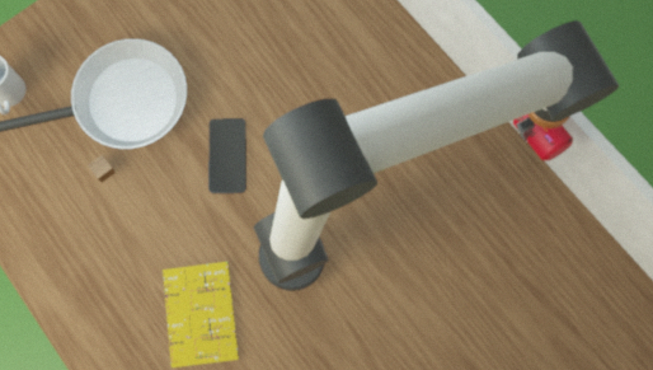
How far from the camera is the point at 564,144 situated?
4.452 feet

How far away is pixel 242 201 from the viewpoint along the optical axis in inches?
62.85

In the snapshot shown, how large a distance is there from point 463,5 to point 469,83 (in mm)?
498

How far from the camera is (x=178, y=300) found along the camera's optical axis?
1534 millimetres

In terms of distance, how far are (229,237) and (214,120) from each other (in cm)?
24.7

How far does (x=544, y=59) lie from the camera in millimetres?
1115

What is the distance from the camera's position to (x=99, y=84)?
1642 millimetres

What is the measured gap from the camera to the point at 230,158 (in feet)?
5.28

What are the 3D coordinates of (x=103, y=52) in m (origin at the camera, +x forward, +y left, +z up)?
(1.625, 0.470, 0.279)

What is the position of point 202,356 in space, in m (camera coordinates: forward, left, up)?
(1.511, 0.238, -0.329)

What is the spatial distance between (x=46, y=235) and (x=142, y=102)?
0.34 m

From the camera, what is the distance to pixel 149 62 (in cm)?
165.7

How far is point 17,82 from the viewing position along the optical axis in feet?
5.20

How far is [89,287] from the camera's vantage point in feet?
5.07

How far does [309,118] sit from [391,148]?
11.5 cm

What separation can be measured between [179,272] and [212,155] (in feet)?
0.81

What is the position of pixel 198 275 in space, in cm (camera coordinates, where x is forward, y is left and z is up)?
(154.7, 25.2, -17.8)
